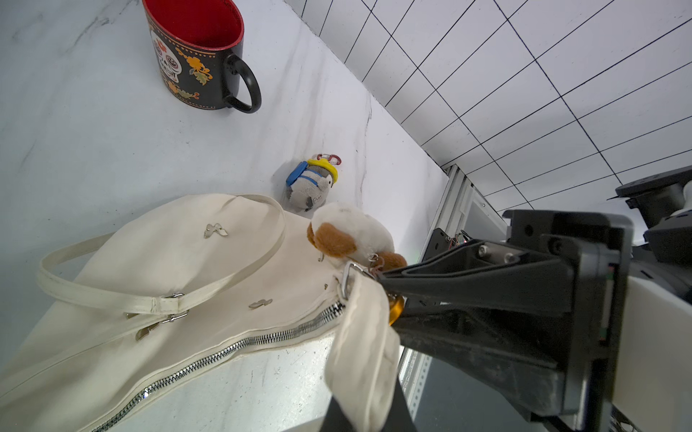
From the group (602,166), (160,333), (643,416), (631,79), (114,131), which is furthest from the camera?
(602,166)

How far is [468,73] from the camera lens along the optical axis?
1.582 ft

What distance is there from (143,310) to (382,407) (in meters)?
0.293

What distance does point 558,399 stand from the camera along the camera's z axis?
96mm

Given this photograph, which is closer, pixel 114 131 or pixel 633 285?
pixel 633 285

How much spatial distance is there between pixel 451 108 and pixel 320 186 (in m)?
0.369

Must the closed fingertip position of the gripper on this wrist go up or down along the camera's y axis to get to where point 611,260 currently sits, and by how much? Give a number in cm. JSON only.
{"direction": "up", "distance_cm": 3.4}

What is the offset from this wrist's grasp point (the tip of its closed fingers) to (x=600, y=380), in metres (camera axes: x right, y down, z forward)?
(0.097, 0.011, 0.002)

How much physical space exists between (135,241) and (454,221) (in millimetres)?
575

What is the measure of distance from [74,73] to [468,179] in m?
0.741

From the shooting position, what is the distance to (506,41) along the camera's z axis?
0.422 m

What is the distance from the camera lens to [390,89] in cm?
57.6

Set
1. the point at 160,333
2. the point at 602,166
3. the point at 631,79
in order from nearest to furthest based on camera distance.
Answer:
the point at 160,333 < the point at 631,79 < the point at 602,166

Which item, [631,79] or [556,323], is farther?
[631,79]

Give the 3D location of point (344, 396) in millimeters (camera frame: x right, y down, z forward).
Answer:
(-4, 46, 67)

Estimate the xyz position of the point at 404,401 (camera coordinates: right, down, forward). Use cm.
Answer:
(1.2, 4.7, 6.5)

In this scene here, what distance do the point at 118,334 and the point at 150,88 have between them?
29.7 cm

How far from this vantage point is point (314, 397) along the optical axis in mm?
346

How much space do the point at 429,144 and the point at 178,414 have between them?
657 millimetres

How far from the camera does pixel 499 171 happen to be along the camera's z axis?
60.1 cm

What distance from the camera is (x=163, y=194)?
313 mm

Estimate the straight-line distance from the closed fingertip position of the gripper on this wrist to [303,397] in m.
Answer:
0.317

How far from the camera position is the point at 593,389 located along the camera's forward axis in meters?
0.099

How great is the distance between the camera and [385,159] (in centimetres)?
53.1

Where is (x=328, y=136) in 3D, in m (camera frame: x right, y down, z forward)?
(-0.057, -0.146, 0.469)

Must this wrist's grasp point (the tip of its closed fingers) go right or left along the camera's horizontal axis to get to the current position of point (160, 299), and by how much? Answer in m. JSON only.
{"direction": "left", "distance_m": 0.210}
